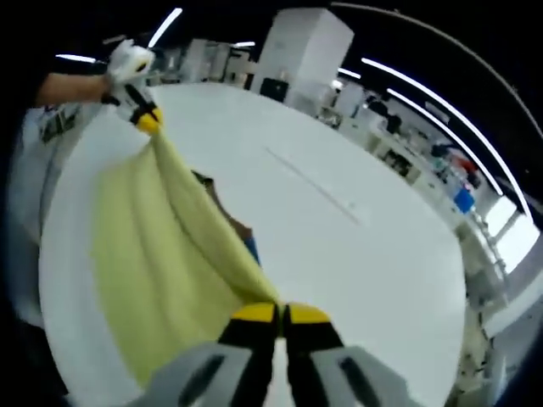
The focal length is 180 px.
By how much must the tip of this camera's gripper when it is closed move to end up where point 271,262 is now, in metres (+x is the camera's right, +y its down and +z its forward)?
(-0.020, -0.002, 0.089)

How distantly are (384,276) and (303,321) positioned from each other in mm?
239

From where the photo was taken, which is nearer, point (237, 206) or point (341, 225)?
point (237, 206)

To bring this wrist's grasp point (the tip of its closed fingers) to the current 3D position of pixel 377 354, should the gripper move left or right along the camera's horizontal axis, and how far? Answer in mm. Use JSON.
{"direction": "right", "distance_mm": 118}

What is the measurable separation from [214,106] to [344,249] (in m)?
0.754

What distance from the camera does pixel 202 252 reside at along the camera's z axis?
0.523 feet

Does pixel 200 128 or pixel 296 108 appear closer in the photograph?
pixel 200 128

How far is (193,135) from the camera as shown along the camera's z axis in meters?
0.388

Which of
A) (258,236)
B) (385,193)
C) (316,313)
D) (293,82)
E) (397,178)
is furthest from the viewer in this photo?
(293,82)

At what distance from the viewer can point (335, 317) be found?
0.185 m

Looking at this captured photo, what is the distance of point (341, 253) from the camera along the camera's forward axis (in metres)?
0.261

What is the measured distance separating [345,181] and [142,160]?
46.3 cm

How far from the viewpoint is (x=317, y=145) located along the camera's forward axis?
22.56 inches

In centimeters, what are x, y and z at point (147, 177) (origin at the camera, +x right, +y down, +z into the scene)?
(-19.1, -6.1, 20.3)

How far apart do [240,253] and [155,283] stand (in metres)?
0.092

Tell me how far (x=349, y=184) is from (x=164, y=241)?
42.7 centimetres

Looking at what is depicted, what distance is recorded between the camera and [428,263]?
322 millimetres

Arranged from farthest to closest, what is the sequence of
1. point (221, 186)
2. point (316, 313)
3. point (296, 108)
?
point (296, 108)
point (221, 186)
point (316, 313)

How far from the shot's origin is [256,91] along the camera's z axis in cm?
241.6

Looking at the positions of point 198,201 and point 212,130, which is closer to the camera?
point 198,201

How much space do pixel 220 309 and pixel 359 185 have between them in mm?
457

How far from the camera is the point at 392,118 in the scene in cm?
374.6

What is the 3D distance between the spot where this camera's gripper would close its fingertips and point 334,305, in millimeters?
104

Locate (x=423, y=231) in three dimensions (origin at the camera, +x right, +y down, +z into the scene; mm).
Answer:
(458, 36, 426)

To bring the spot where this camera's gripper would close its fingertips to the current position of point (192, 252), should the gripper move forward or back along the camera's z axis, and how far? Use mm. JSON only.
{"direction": "forward", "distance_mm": 33}

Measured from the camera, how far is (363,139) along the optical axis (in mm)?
1844

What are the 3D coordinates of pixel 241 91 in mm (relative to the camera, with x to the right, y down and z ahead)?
(-282, -969, 1079)
